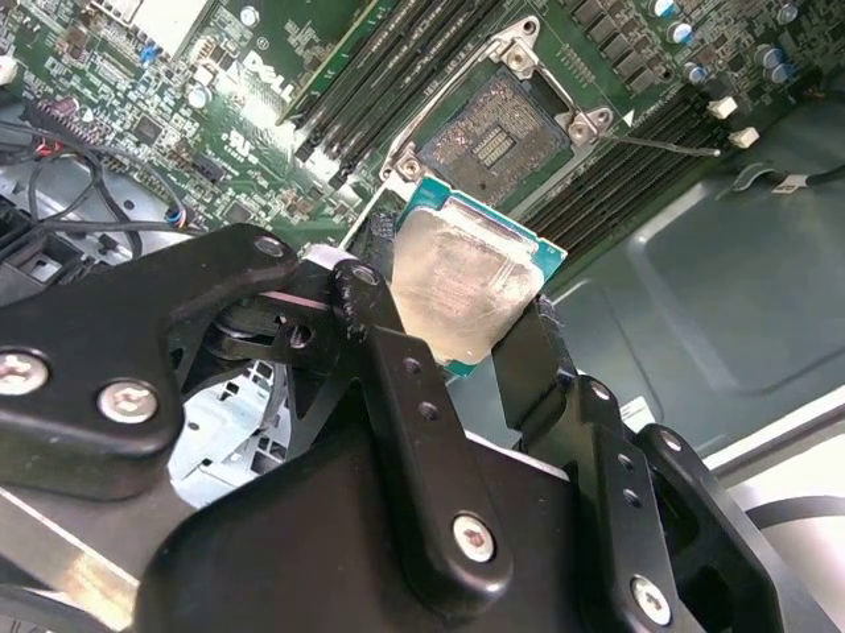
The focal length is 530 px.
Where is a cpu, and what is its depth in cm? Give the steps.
Location: (462, 282)
Opposite edges: (394, 244), (518, 317)
Apparent span = sqrt((518 - 394)^2 + (317 - 244)^2) = 144 px
True span: about 4.1 cm
Depth = focal length * true span / apparent span = 530 * 4.1 / 144 = 15.1 cm
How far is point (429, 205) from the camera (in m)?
0.133
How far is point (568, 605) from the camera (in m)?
0.068
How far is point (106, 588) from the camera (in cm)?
5.4
